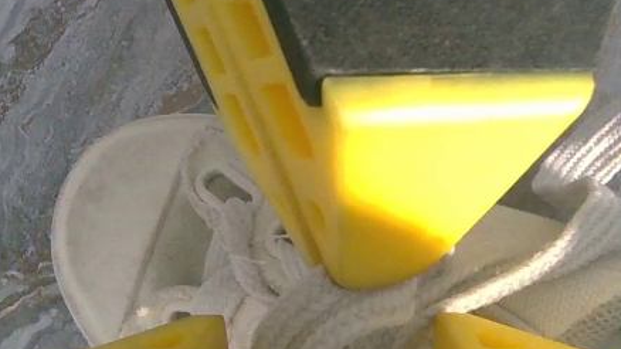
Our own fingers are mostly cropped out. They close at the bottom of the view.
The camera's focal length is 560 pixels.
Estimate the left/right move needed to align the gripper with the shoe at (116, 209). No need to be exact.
Left: 63 millimetres.
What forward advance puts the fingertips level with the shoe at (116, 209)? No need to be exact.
Approximately 71 millimetres.
